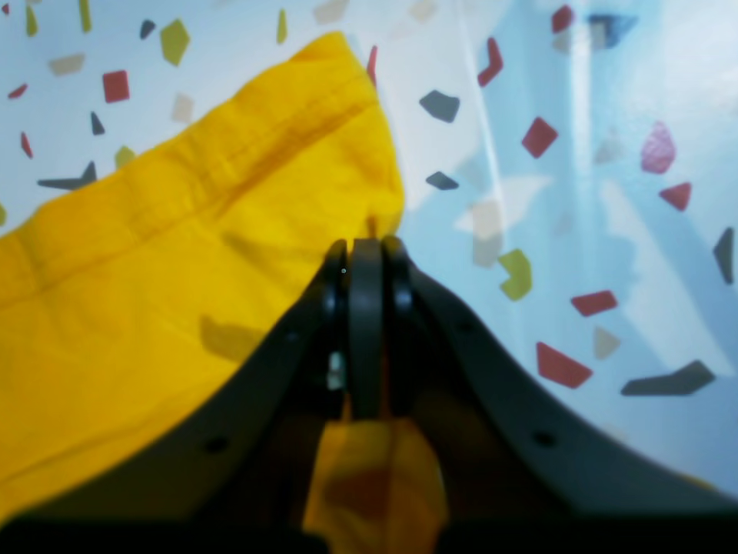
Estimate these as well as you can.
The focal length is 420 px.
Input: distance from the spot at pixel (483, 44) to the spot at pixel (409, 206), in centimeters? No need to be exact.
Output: Close to 4 centimetres.
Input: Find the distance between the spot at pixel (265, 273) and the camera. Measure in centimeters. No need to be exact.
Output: 12 centimetres from the camera.
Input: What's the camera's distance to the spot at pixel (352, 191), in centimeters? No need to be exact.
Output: About 12 centimetres.
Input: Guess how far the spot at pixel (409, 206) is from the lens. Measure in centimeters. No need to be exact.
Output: I'd estimate 11 centimetres.
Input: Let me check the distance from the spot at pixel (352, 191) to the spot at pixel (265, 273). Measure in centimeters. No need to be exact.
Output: Close to 3 centimetres.
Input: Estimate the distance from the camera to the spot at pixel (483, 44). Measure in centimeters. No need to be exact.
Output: Its depth is about 11 centimetres.
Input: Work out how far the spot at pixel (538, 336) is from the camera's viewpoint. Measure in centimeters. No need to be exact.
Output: About 10 centimetres.
